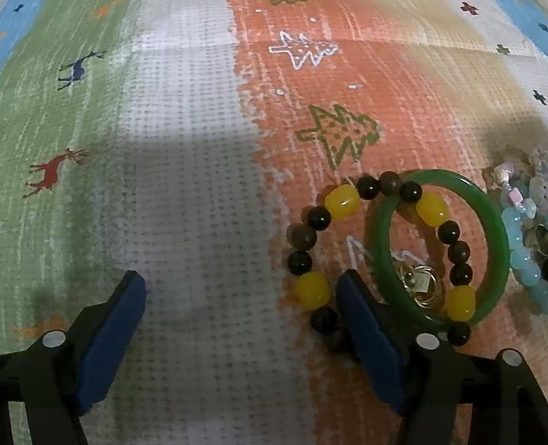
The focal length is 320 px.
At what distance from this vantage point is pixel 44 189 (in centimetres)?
12.6

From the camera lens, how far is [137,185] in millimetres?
130

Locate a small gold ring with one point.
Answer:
[418,282]

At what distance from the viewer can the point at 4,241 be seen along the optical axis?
0.375 ft

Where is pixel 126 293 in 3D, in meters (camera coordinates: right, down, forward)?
(-0.046, 0.023, 0.093)

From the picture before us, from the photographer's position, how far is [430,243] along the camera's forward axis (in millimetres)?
129

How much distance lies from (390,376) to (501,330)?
0.280 ft

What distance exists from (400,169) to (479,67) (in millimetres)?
134

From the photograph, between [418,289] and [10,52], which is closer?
[418,289]

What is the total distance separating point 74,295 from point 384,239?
12.6 cm

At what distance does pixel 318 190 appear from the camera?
0.135 meters

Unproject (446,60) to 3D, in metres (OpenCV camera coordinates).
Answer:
(0.125, -0.109, 0.182)

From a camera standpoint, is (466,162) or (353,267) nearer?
(353,267)

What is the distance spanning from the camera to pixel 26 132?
0.459 ft

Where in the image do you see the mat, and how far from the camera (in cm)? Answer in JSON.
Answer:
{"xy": [182, 111], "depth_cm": 14.8}

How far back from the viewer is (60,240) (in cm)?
11.7

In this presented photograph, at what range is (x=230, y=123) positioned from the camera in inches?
5.78

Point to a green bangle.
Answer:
(497, 238)

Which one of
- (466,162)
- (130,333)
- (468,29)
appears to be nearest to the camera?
(130,333)

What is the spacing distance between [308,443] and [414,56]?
22.0 cm
